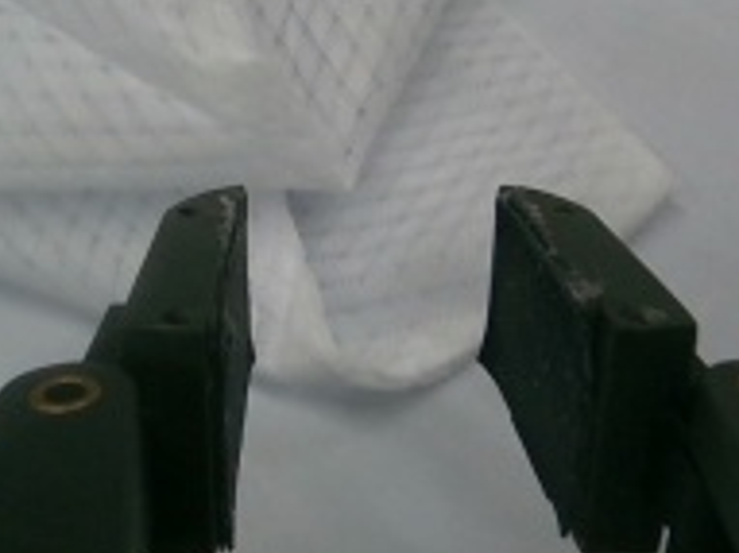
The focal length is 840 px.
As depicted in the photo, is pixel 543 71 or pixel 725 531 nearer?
pixel 725 531

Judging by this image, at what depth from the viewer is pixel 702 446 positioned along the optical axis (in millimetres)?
73

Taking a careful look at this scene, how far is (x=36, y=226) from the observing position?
15.9 centimetres

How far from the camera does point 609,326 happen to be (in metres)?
0.08

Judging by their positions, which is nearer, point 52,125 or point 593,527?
point 593,527

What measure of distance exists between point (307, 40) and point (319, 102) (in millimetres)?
13

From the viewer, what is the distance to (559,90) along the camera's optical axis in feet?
0.57

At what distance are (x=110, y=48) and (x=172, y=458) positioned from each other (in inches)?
3.66

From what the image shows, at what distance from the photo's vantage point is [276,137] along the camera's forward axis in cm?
14.6

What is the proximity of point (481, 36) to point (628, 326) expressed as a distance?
122mm

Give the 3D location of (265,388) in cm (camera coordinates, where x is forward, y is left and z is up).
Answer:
(15.8, 2.0, -2.1)

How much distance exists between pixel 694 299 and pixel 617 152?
0.105ft

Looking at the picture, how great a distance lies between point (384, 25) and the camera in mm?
164

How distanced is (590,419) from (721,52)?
5.09 inches

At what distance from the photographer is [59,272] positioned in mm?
159

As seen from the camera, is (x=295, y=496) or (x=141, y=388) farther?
(x=295, y=496)

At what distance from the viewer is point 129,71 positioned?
0.14m

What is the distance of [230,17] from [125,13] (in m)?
0.02

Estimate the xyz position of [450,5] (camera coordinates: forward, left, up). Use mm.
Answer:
(188, -18, 61)

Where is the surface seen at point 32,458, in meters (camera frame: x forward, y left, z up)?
(0.064, 0.026, -0.014)

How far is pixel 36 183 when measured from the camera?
5.86 inches
